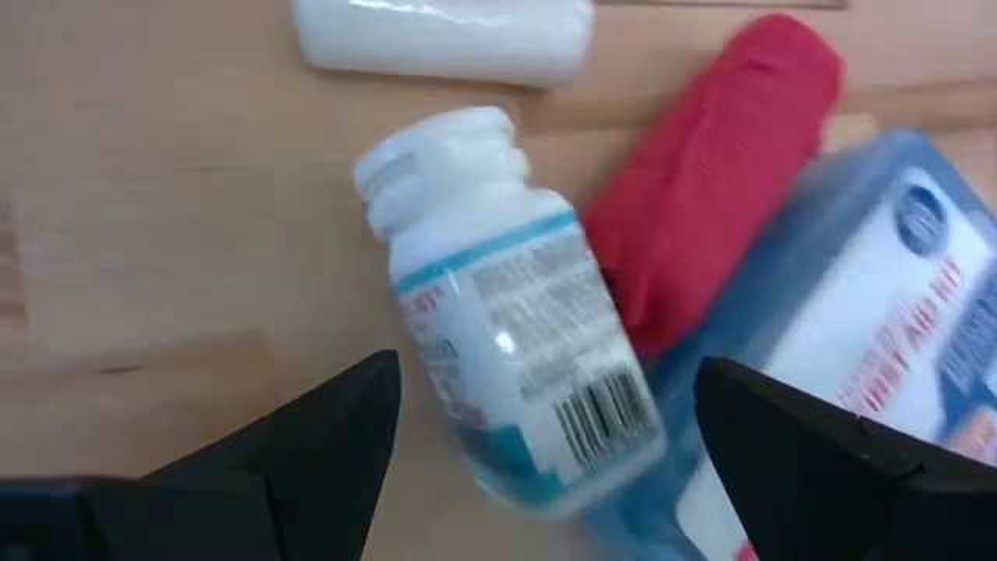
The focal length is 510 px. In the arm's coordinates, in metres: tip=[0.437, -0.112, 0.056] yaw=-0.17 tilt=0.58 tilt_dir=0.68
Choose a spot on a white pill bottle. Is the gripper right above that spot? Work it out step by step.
White pill bottle: at (507, 371)
Spot straight below the gripper: (549, 375)
Offset right in the picture ≈ -0.014 m
Offset up in the picture ≈ 0.003 m
Picture right, in the arm's axes = (cos(yaw), sin(yaw)) = (cos(-0.17), sin(-0.17)) = (0.986, -0.169)
Picture up, in the arm's axes = (-sin(yaw), cos(yaw)) = (0.169, 0.986)
Move = offset right × picture right + offset up × picture up = -0.014 × (0.986, -0.169) + 0.003 × (0.169, 0.986) = (-0.013, 0.005) m
Goal = tip + move = (0.437, -0.112) + (-0.013, 0.005) = (0.424, -0.107) m
Length of the move = √((-0.013)² + 0.005²) = 0.014 m
Lined up (within 0.02 m)? 0.014 < 0.02, so yes
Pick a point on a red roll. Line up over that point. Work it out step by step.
Red roll: at (709, 197)
Spot straight below the gripper: (549, 375)
Offset right in the picture ≈ 0.048 m
Offset up in the picture ≈ 0.045 m
Picture right, in the arm's axes = (cos(yaw), sin(yaw)) = (cos(-0.17), sin(-0.17)) = (0.986, -0.169)
Picture up, in the arm's axes = (-sin(yaw), cos(yaw)) = (0.169, 0.986)
Move = offset right × picture right + offset up × picture up = 0.048 × (0.986, -0.169) + 0.045 × (0.169, 0.986) = (0.055, 0.036) m
Goal = tip + move = (0.437, -0.112) + (0.055, 0.036) = (0.492, -0.076) m
Length of the move = √(0.055² + 0.036²) = 0.066 m
Lined up before moving (within 0.02 m)? 0.066 ≥ 0.02, so no
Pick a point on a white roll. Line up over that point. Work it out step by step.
White roll: at (444, 36)
Spot straight below the gripper: (549, 375)
Offset right in the picture ≈ -0.015 m
Offset up in the picture ≈ 0.089 m
Picture right, in the arm's axes = (cos(yaw), sin(yaw)) = (cos(-0.17), sin(-0.17)) = (0.986, -0.169)
Picture up, in the arm's axes = (-sin(yaw), cos(yaw)) = (0.169, 0.986)
Move = offset right × picture right + offset up × picture up = -0.015 × (0.986, -0.169) + 0.089 × (0.169, 0.986) = (0.000, 0.090) m
Goal = tip + move = (0.437, -0.112) + (0.000, 0.090) = (0.437, -0.022) m
Length of the move = √(0.000² + 0.090²) = 0.090 m
Lined up before moving (within 0.02 m)? 0.090 ≥ 0.02, so no
